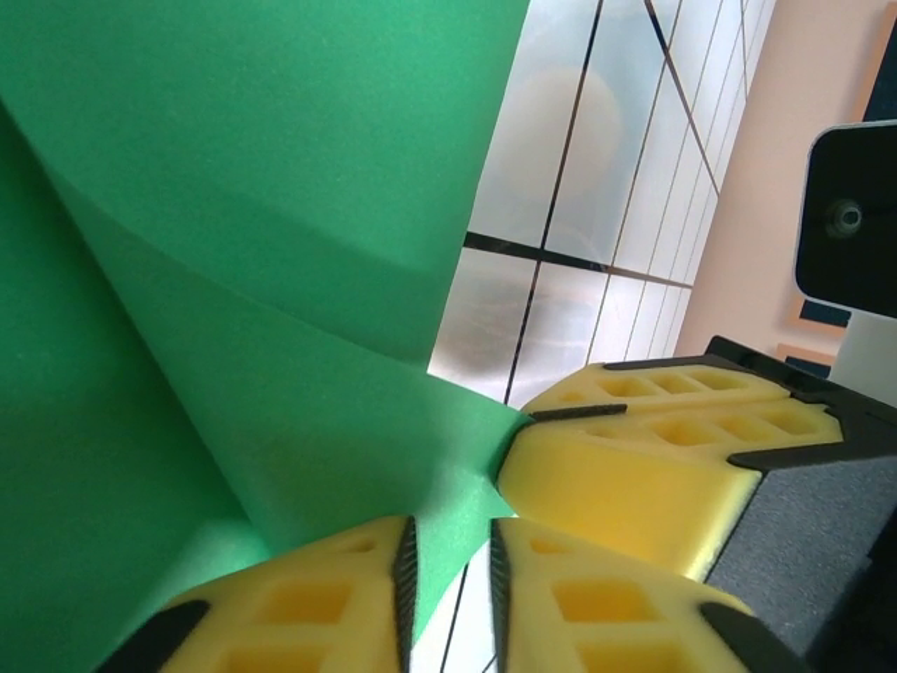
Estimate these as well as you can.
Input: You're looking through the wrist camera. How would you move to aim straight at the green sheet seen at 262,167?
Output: Slide 0.027 m left and 0.059 m up.
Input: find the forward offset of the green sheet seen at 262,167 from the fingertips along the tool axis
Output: That'd be 0.012 m.
